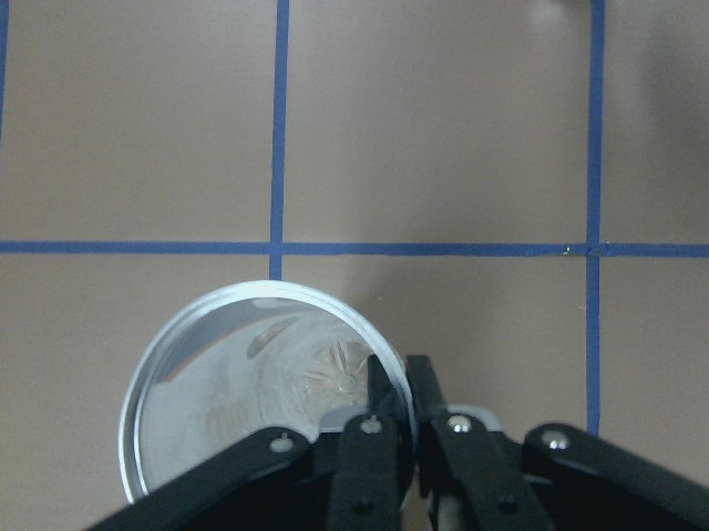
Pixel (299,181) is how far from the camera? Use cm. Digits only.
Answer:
41.0
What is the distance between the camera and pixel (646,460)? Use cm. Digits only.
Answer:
9.8
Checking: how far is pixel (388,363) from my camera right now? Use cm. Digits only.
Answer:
15.1
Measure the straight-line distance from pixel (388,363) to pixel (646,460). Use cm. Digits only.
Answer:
7.1
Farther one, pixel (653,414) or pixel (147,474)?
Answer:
pixel (653,414)
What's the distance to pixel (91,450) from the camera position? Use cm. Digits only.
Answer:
41.0
